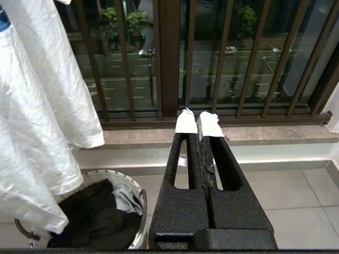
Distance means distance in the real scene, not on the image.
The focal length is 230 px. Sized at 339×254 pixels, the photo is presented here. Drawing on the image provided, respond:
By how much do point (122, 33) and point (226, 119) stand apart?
1.931ft

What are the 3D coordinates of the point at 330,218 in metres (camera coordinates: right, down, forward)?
(0.740, 0.421, 1.016)

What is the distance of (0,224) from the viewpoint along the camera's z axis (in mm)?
1065

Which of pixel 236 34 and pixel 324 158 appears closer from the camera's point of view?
pixel 236 34

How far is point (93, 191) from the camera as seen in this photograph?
88.3 centimetres

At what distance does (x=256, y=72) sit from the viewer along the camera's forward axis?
966 millimetres

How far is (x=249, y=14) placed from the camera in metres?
0.80

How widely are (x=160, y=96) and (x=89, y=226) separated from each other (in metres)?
0.58

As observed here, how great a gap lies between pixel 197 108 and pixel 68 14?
634 millimetres

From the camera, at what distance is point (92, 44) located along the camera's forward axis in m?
0.88

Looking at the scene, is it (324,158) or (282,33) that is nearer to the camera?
(282,33)

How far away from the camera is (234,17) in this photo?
80.9 cm

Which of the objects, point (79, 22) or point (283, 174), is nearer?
point (79, 22)

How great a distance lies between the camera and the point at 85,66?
94.7cm

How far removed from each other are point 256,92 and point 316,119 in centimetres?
32.6

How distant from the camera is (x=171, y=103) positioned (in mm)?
1062

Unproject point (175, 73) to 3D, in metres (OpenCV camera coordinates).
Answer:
(0.028, -0.224, 0.956)
